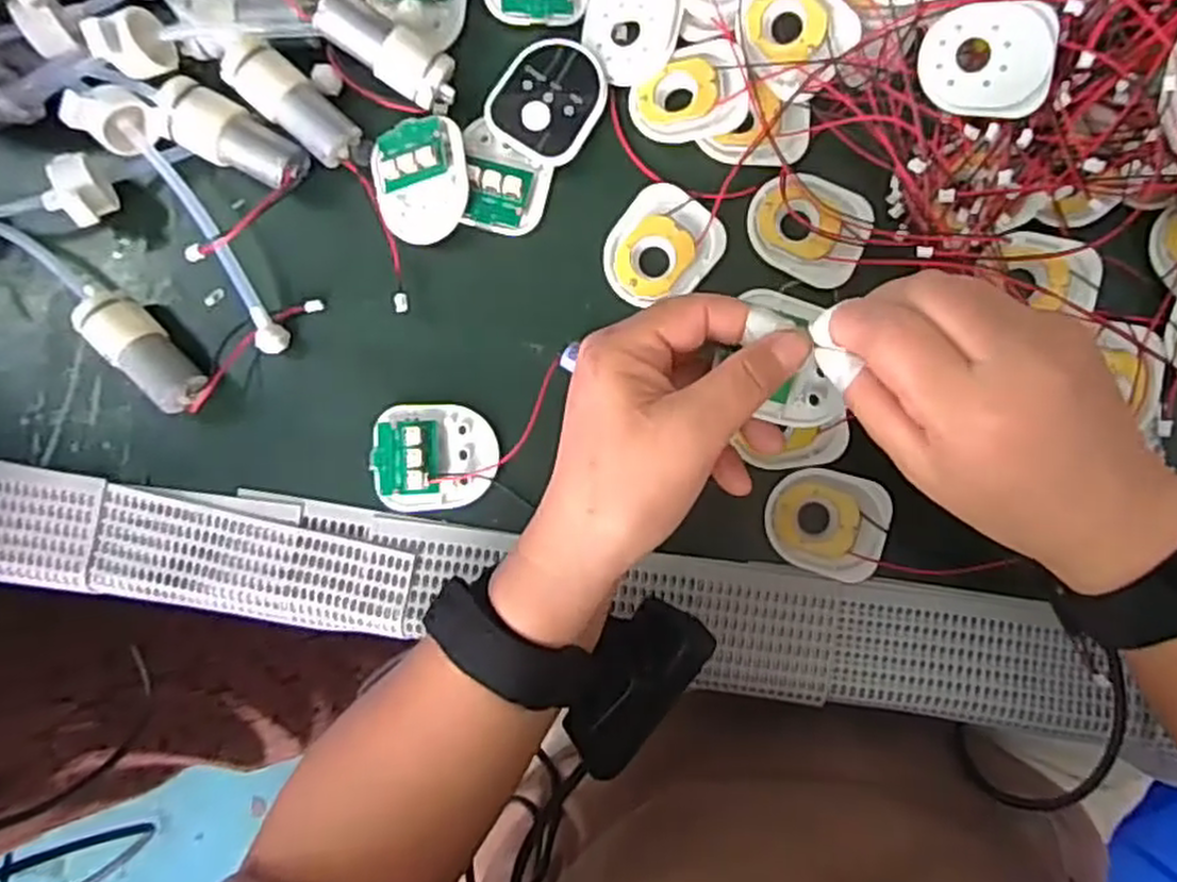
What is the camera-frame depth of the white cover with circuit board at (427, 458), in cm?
37.6
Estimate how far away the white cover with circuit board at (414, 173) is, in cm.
38.6
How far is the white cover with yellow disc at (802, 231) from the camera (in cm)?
38.8
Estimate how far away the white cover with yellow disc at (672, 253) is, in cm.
38.7
